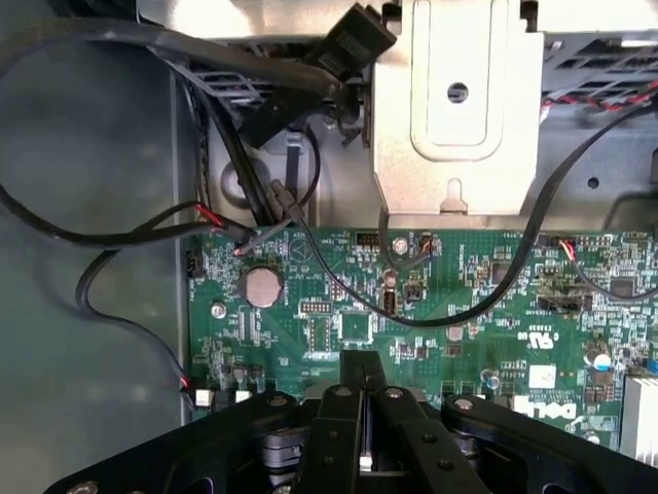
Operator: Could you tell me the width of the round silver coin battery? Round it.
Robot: 2 centimetres wide.
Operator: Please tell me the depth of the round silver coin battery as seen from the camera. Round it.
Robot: It's roughly 21 centimetres from the lens.
